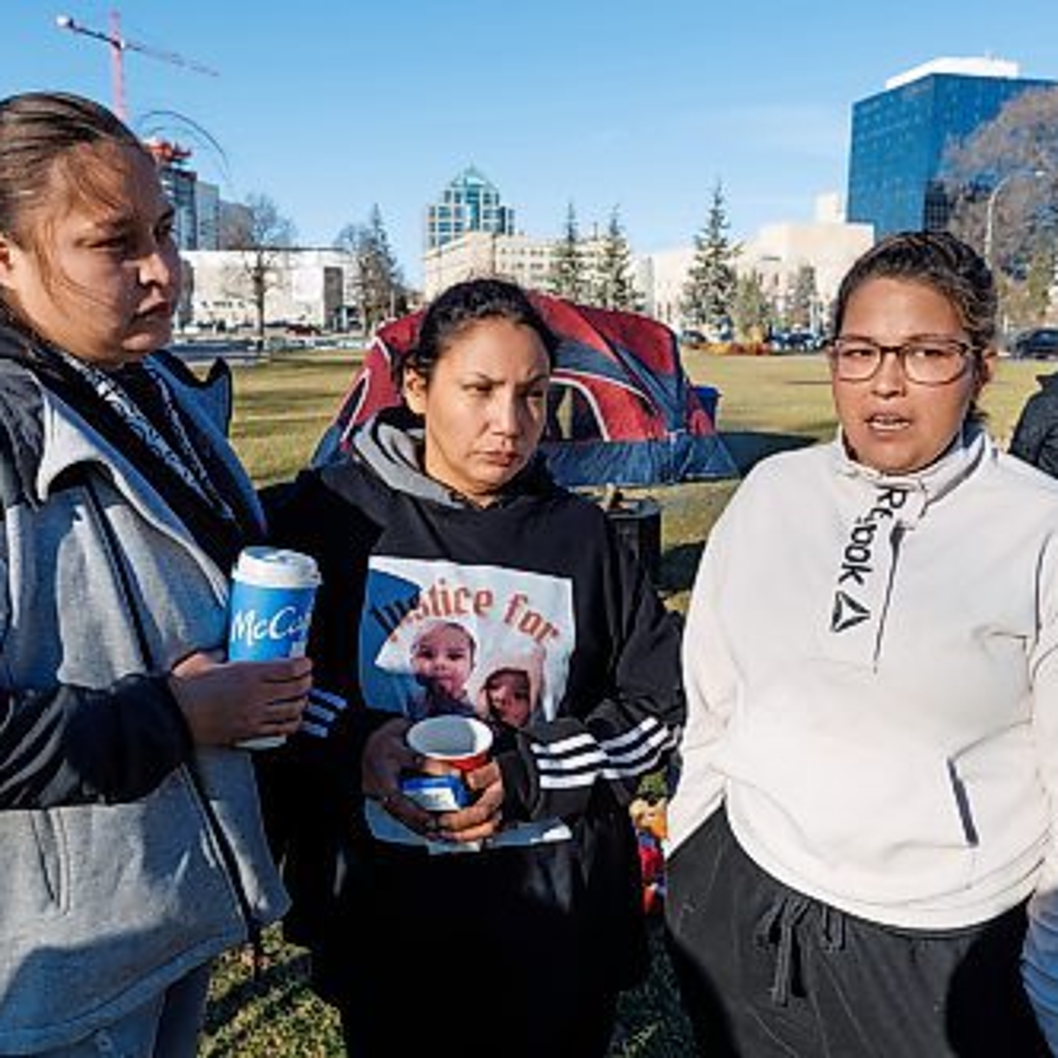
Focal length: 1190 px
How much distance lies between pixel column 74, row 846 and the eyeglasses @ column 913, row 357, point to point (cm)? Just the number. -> 89.3
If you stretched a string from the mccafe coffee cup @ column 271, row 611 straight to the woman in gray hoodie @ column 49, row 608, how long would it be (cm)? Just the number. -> 18.1
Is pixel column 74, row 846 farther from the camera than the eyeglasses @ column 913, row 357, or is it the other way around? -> eyeglasses @ column 913, row 357
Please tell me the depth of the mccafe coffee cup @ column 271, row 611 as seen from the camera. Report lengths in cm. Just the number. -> 105.5
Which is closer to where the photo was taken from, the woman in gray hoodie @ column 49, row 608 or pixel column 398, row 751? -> woman in gray hoodie @ column 49, row 608
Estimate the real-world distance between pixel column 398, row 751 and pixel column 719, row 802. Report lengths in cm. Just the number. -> 37.9
